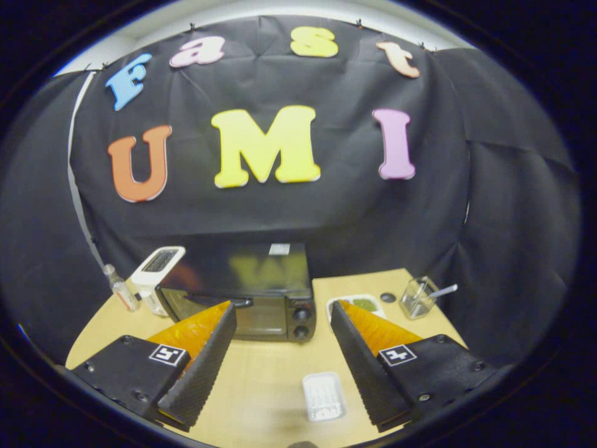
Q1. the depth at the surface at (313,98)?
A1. 55.0 centimetres.

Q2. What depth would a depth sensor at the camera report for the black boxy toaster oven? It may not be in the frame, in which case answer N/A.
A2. 33.1 centimetres.

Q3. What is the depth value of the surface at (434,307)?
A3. 46.5 centimetres.

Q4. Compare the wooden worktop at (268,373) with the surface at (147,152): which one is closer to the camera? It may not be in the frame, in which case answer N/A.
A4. The wooden worktop at (268,373).

